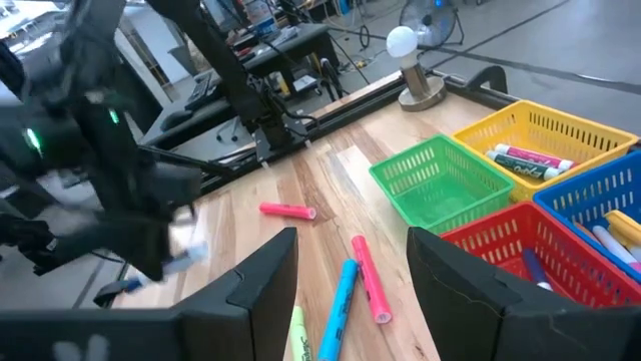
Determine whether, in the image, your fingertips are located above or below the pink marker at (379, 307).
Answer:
Above
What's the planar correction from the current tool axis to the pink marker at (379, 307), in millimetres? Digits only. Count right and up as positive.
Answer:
46, -172
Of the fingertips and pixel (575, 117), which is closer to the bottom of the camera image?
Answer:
The fingertips
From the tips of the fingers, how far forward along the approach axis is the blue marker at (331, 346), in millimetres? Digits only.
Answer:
138
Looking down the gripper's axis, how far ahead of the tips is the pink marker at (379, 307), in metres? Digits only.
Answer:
0.160
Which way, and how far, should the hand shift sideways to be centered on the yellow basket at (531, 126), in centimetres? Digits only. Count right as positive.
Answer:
26.8
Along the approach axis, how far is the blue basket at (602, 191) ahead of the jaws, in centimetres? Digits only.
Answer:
18.3
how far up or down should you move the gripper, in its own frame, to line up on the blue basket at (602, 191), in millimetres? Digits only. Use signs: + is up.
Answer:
-58
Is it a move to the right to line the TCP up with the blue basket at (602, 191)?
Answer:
Yes
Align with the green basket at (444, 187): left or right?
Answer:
right
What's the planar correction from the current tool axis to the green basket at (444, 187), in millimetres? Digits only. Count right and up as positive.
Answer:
156, -107
